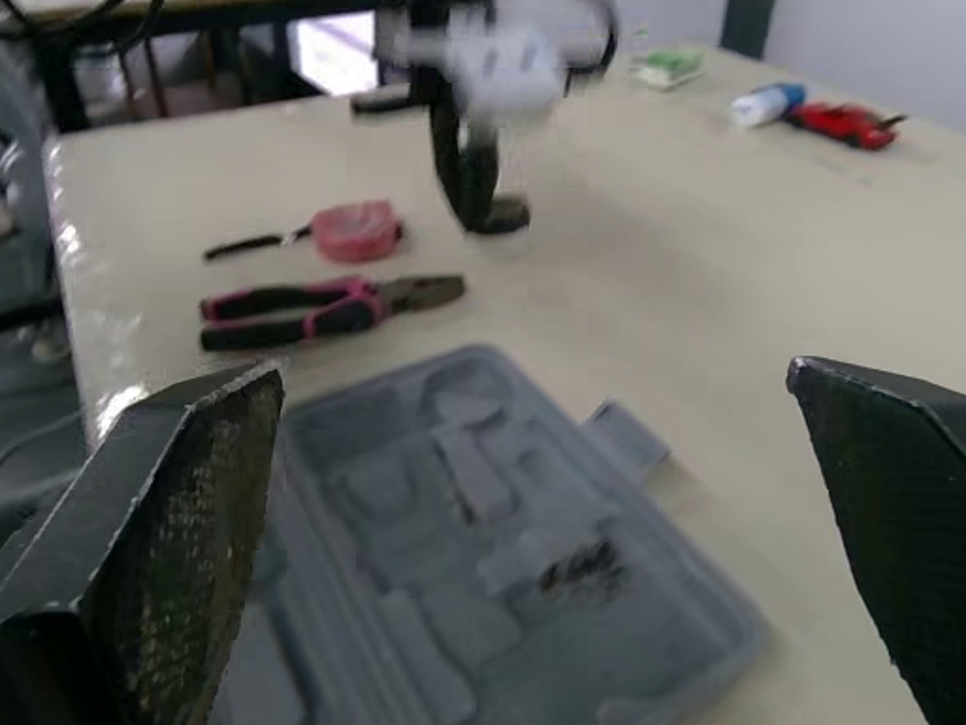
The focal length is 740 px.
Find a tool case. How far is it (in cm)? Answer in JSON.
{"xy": [477, 612], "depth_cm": 25.6}
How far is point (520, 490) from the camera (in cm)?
30.9
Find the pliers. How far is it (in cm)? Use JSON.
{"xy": [351, 306], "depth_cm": 41.4}
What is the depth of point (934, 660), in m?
0.07
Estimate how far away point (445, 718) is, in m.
0.23
